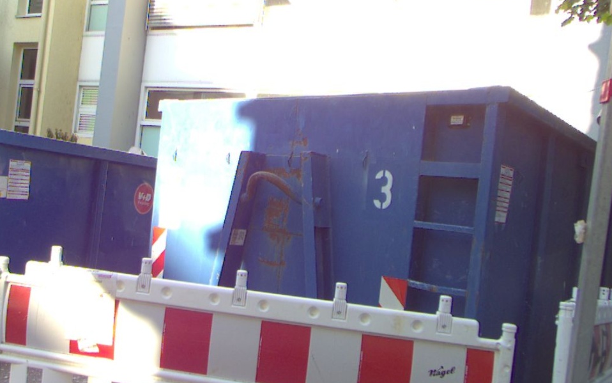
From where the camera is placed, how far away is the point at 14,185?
451cm

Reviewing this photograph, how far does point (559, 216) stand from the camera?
446cm

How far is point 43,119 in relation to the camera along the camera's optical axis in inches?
459

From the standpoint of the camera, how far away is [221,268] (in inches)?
153

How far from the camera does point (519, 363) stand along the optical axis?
3964 mm

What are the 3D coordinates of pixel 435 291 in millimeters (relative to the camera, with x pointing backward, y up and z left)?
(-3376, -496, -641)

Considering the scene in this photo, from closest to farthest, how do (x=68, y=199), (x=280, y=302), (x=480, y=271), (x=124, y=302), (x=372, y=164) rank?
(x=480, y=271), (x=372, y=164), (x=280, y=302), (x=68, y=199), (x=124, y=302)

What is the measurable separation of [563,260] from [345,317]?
6.18ft

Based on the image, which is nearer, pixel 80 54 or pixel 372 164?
pixel 372 164

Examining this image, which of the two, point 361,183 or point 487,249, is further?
point 361,183

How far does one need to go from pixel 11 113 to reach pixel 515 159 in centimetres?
1115

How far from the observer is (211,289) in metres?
3.91

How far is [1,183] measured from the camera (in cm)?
440

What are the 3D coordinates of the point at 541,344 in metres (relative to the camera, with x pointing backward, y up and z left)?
(-4.30, -0.94, -1.46)

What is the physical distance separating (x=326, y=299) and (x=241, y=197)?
79 cm

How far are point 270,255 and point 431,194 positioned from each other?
102cm

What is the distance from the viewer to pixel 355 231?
3627 millimetres

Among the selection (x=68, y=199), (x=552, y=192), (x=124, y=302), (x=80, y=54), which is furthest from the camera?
(x=80, y=54)

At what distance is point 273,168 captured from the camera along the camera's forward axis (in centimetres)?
396

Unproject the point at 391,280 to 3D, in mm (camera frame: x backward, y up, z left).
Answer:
(-3454, -454, -433)

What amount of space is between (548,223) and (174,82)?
8904 millimetres

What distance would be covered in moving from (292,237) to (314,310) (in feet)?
1.67
